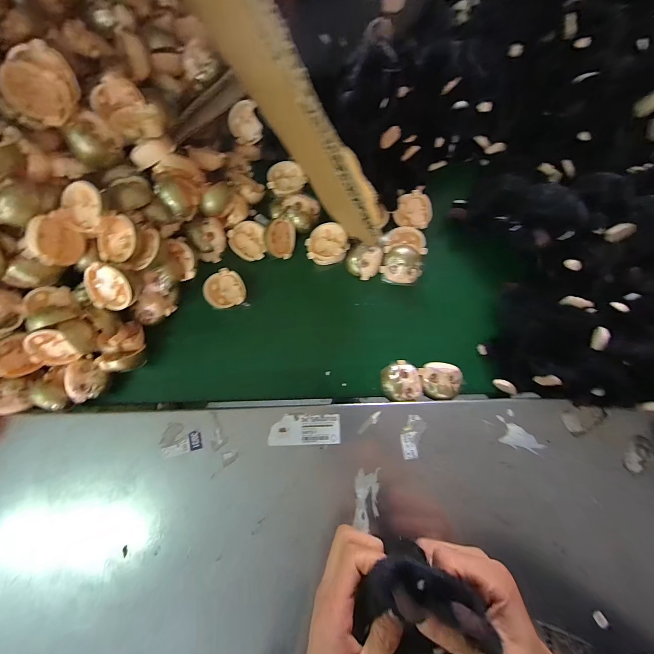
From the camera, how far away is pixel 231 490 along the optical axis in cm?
31.9

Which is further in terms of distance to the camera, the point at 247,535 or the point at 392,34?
the point at 392,34

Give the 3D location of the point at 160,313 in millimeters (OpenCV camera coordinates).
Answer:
(-205, -16, 370)

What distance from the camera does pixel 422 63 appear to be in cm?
35.5

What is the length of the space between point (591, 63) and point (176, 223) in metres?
0.520

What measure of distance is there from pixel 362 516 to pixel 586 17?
0.607 meters

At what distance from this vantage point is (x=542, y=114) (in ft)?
1.279

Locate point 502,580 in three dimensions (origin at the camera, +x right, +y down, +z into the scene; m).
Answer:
(0.133, 0.192, 0.228)

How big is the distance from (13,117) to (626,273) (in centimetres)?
63.9

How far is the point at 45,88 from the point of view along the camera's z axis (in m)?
0.285

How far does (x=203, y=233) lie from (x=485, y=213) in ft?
1.167

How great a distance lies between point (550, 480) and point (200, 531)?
371 millimetres

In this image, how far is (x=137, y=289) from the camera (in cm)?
34.2

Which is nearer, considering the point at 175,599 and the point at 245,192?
the point at 175,599

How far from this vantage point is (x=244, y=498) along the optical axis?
1.038 ft

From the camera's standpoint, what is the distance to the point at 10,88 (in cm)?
26.7

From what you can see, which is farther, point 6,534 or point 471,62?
point 471,62

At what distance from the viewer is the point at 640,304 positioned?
0.314 m

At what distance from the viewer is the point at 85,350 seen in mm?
337

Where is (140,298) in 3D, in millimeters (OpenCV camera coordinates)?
(-221, -34, 356)

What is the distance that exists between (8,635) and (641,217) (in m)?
0.776
